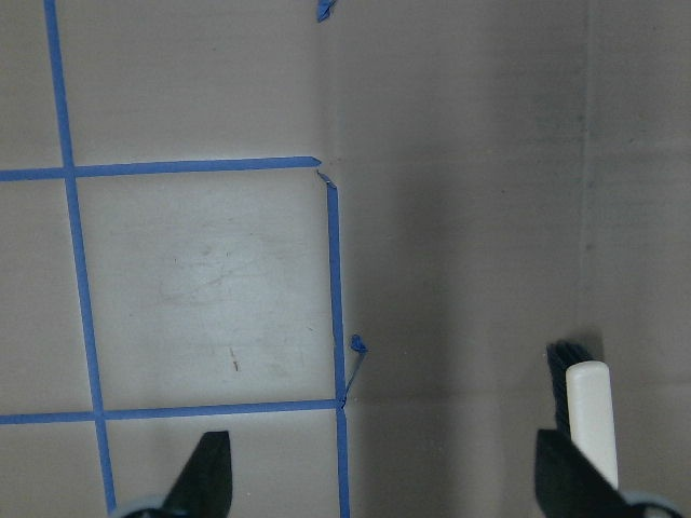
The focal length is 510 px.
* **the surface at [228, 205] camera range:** 460mm
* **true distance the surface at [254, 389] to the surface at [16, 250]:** 252mm
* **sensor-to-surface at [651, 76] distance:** 451mm
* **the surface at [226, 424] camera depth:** 491mm
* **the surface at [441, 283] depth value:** 478mm
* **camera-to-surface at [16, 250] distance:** 461mm
